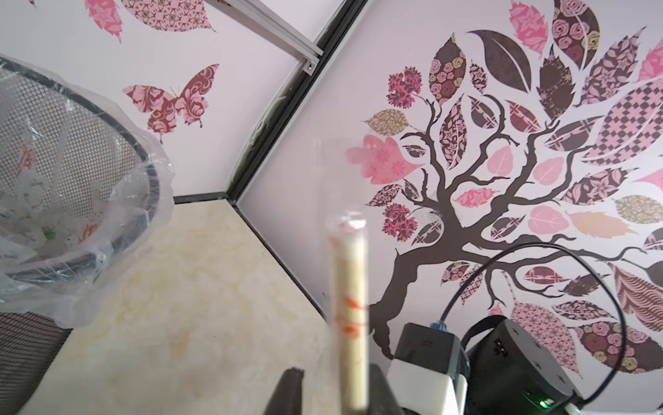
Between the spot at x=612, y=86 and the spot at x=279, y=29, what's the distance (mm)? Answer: 638
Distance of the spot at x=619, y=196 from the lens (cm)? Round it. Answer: 59
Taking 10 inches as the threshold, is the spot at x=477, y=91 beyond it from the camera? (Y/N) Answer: Y.
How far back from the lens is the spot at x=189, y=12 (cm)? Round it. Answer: 50
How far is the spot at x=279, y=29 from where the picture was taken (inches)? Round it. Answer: 24
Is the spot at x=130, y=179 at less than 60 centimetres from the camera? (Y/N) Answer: Y.
